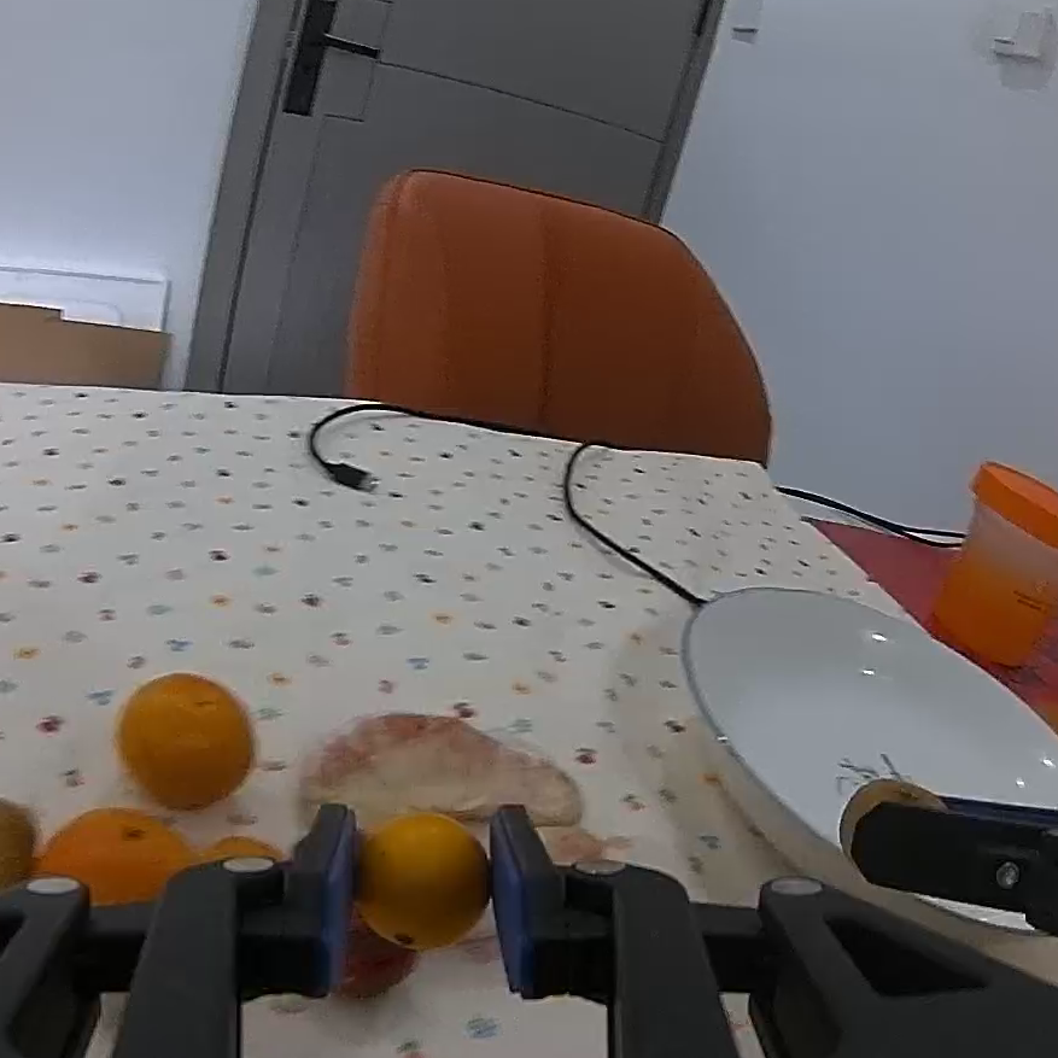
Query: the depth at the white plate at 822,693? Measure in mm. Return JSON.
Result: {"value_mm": 374}
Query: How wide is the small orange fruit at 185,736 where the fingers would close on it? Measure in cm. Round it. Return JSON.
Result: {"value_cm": 4}
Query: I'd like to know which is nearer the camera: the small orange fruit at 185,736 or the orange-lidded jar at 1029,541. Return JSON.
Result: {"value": "small orange fruit"}
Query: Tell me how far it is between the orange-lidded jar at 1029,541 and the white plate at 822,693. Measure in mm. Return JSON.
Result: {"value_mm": 224}
